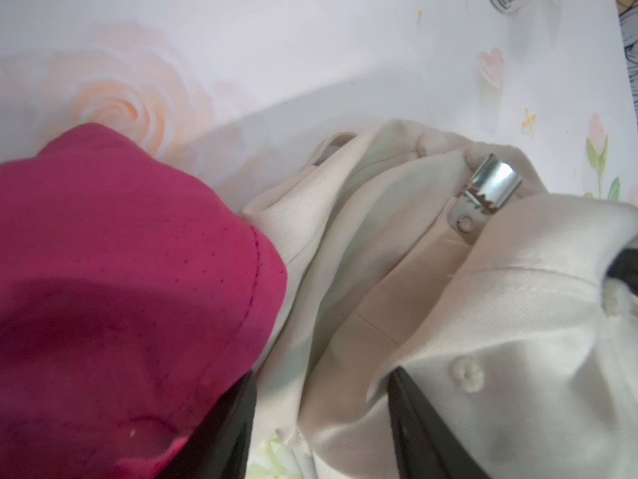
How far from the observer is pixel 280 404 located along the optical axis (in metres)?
0.110

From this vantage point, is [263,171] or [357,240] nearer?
[357,240]

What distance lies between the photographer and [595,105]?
12.25 inches

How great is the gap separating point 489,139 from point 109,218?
0.271 m

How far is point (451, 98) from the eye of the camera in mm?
210

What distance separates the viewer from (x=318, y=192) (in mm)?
115

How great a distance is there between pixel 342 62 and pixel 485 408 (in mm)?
181

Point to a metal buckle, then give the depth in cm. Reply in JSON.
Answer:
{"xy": [489, 186], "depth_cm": 11.4}

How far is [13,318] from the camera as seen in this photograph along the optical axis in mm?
66

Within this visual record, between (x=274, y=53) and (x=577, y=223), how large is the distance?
15.9 centimetres

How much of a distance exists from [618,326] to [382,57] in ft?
0.593

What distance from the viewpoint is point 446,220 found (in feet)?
0.382

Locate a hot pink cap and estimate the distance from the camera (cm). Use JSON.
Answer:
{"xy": [95, 290], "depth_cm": 7.0}

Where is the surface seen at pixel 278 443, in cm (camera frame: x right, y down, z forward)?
(-2.3, 10.9, 15.8)

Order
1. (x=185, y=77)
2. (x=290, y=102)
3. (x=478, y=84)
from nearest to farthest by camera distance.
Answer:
(x=185, y=77) < (x=290, y=102) < (x=478, y=84)

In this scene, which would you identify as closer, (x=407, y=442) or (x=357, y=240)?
(x=407, y=442)

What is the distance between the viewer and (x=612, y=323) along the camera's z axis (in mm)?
83

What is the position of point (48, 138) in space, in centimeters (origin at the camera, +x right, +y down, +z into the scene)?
(-11.2, -4.0, 11.3)

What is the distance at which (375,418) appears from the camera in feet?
0.323
